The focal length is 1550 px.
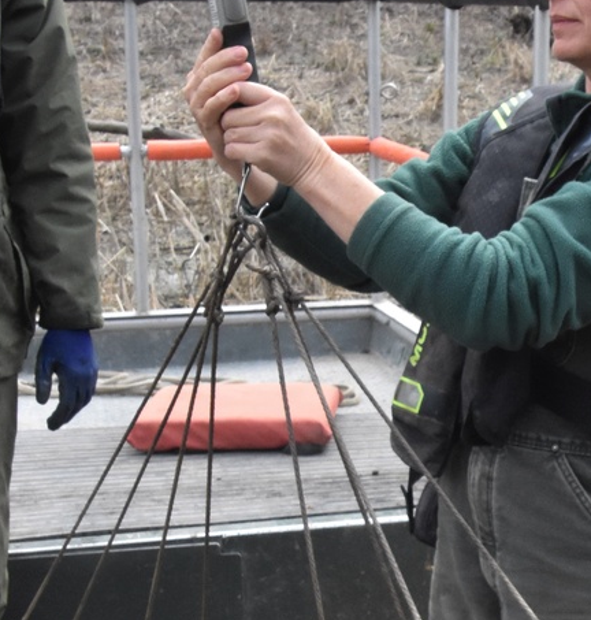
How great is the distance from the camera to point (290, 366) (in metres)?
4.94

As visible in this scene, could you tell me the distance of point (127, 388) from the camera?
15.7ft

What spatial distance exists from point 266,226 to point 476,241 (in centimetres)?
39

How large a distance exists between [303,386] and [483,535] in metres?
2.29

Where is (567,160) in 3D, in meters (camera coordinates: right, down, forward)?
(0.37, -0.20, 2.17)

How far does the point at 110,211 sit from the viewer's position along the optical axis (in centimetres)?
988

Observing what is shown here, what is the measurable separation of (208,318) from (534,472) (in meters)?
0.52

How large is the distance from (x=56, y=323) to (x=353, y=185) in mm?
1203

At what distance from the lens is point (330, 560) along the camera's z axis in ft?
11.7

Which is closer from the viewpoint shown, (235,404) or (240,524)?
(240,524)

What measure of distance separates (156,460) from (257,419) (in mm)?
299

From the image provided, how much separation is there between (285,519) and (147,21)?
12.4 meters

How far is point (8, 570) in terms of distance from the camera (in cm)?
342

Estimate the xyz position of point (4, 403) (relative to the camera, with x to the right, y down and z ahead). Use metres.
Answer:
(-0.58, 0.19, 3.08)

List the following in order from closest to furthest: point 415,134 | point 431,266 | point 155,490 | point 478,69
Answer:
point 431,266, point 155,490, point 415,134, point 478,69

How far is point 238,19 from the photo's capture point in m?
2.13

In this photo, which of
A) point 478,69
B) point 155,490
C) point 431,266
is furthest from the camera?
point 478,69

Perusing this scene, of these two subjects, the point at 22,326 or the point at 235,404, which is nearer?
the point at 22,326

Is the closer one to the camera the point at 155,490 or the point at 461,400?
the point at 461,400

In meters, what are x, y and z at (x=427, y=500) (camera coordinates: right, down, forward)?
(0.21, 0.31, 2.51)

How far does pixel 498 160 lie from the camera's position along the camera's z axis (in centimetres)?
234

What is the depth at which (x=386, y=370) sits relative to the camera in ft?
16.2

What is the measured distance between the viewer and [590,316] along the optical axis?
2028 mm
